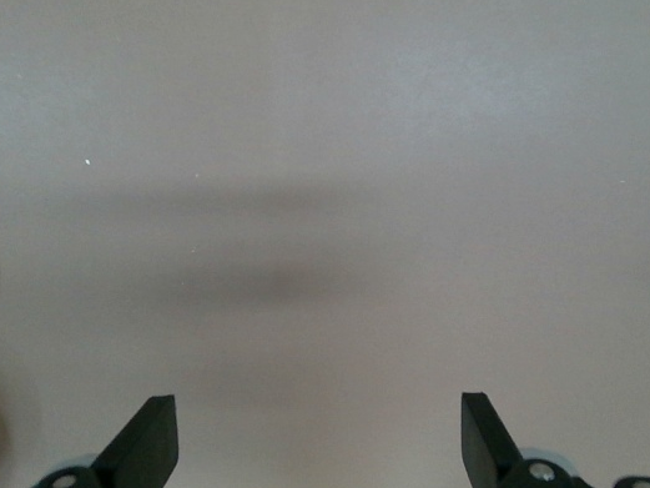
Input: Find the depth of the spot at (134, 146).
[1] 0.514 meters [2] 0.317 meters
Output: 1
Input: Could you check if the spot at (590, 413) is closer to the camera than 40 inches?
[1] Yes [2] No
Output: 1
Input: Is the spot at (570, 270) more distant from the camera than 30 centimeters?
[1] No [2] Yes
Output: 2
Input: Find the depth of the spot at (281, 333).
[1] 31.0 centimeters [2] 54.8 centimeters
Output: 2
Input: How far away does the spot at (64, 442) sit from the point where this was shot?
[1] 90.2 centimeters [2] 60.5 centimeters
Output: 2
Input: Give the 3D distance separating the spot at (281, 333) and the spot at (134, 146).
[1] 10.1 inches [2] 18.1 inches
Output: 1
